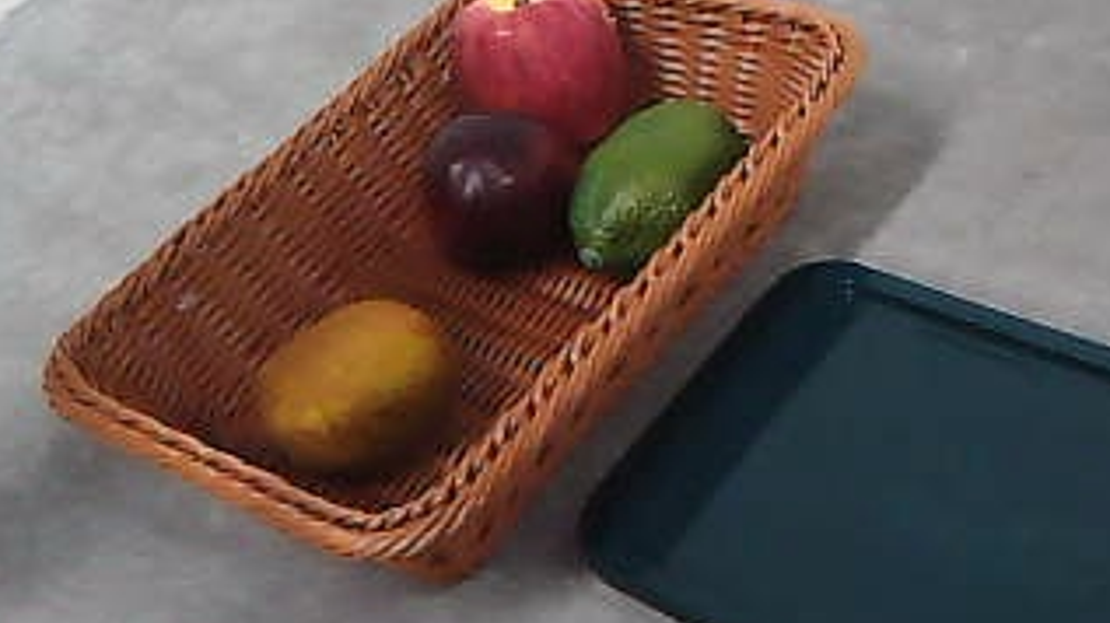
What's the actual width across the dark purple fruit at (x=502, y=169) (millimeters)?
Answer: about 53 mm
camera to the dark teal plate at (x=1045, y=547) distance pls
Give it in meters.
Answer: about 0.497 m
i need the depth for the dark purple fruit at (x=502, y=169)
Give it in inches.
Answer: about 23.0 in
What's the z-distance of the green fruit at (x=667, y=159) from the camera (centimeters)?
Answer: about 57.7 cm
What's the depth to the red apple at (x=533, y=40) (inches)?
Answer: about 24.4 in
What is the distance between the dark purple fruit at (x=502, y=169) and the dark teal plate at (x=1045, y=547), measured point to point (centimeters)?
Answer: about 23.9 cm
